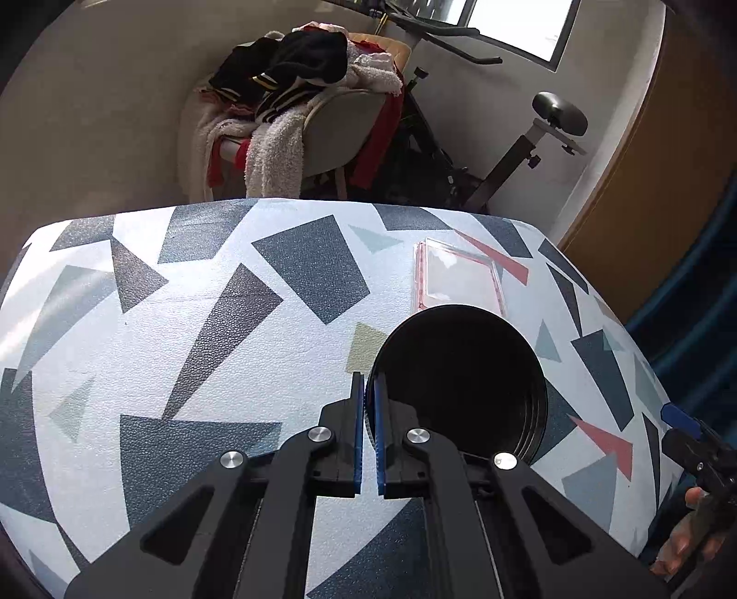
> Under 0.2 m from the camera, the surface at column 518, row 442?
Yes.
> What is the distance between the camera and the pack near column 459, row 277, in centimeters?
30.8 cm.
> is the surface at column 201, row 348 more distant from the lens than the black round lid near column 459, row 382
Yes.
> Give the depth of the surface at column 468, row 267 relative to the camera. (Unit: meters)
0.326 m.
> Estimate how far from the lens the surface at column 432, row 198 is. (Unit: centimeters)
98.4 cm.
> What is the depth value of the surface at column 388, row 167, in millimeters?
1021 mm.
